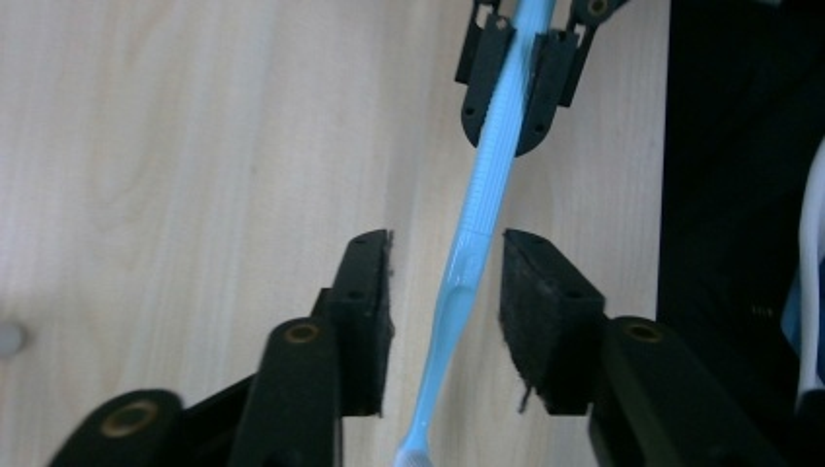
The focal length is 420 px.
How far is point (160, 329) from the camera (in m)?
0.192
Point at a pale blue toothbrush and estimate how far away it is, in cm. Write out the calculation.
Position in the image: (444, 339)
Edge pixels: (457, 228), (491, 238)
Span in the image = sqrt((491 - 457)**2 + (238 - 228)**2) = 35 px
Real span ~ 1.1 cm
Distance from the camera = focal length * real span / span in the image = 420 * 1.1 / 35 = 13.2 cm
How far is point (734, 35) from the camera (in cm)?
23.9
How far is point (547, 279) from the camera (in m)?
0.075
